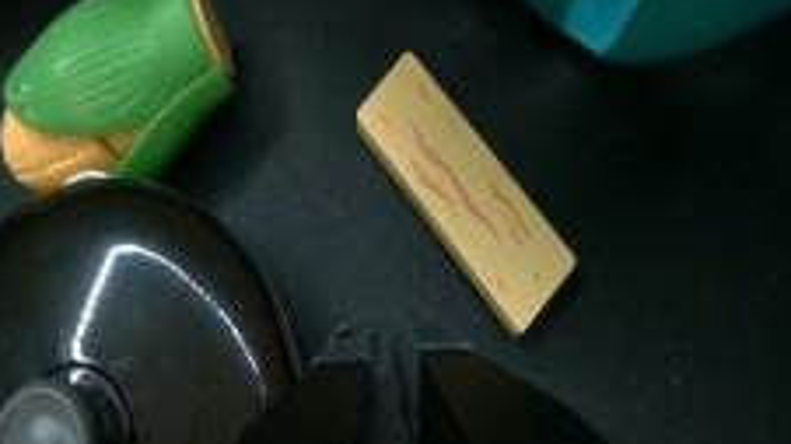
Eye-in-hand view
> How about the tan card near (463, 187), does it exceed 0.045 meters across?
No.
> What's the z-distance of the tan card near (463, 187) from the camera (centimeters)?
It's about 16.9 centimeters away.
